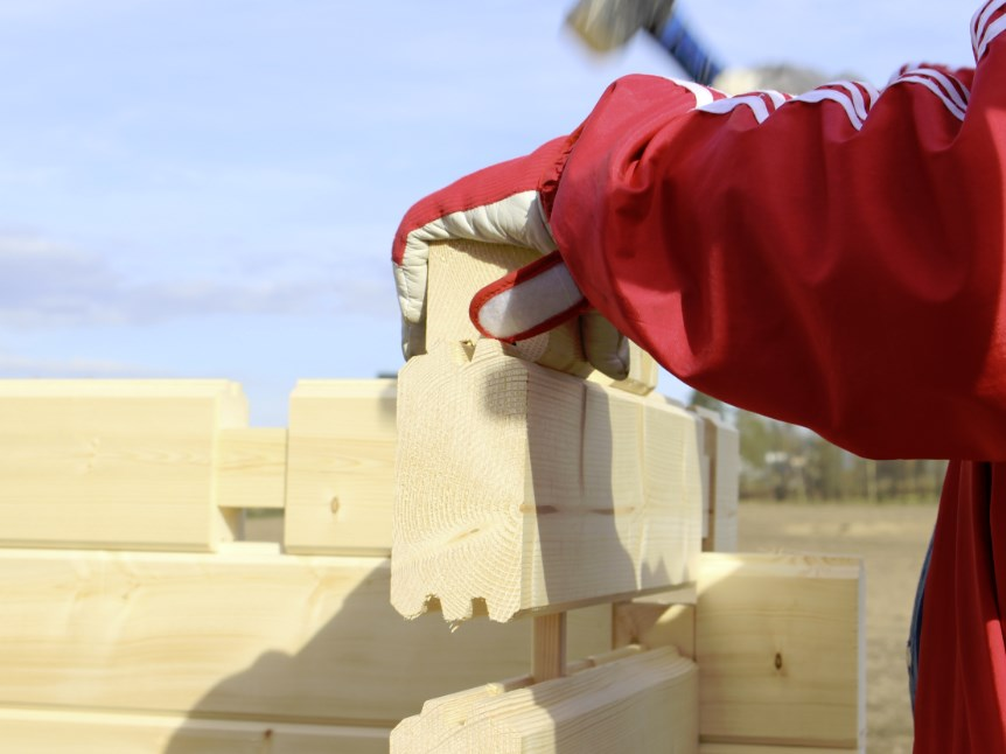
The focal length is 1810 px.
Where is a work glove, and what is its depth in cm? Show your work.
Pixel: (521, 288)
Edges: (427, 197), (628, 370)
Span in the image = √((628 − 427)² + (370 − 197)²) = 265 px
True span ≈ 18.0 cm
Distance from the camera = focal length × true span ÷ span in the image = 1810 × 18.0 ÷ 265 = 122.9 cm
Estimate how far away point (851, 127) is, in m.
1.044
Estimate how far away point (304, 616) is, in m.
1.798
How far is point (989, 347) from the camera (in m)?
0.993
